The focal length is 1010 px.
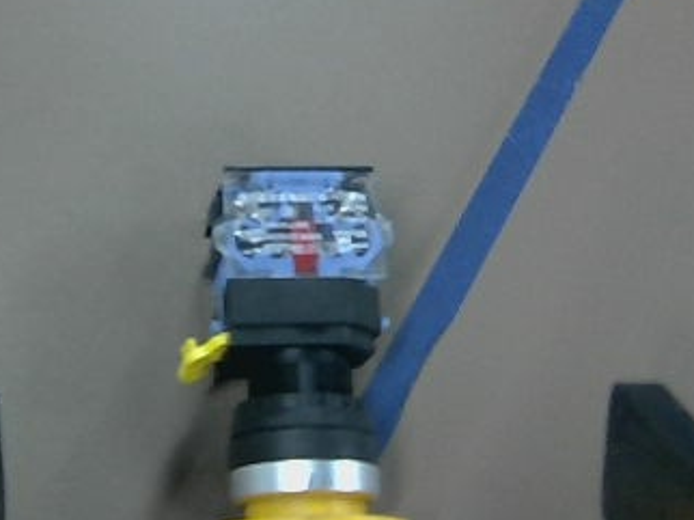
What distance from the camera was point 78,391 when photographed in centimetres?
21.4

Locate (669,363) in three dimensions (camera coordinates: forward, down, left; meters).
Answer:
(0.245, 0.023, -0.073)

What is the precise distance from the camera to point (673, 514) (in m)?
0.130

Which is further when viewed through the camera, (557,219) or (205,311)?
(557,219)

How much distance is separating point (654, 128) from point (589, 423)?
0.078 metres

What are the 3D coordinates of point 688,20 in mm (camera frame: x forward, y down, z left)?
(276, -64, -90)

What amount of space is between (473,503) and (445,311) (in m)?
0.042

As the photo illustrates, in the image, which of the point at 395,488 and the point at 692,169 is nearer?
the point at 395,488

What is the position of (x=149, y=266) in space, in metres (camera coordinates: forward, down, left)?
(0.225, 0.002, 0.044)

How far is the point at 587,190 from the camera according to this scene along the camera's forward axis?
254 mm

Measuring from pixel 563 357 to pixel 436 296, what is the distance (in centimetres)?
3.2

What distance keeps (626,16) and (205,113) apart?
0.116 meters

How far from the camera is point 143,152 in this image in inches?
9.16

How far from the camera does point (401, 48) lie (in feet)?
0.838

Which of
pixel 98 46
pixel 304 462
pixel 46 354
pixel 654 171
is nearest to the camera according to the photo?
pixel 304 462

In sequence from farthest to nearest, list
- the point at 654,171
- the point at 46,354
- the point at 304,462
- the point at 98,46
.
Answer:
1. the point at 654,171
2. the point at 98,46
3. the point at 46,354
4. the point at 304,462

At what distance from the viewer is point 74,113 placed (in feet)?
0.760

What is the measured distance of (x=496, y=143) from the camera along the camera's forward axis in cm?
25.3

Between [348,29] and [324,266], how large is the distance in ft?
0.254

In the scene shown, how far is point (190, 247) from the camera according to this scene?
0.229m

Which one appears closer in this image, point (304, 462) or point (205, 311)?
point (304, 462)

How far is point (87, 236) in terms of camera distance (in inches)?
8.82

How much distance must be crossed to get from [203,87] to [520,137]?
0.079 m
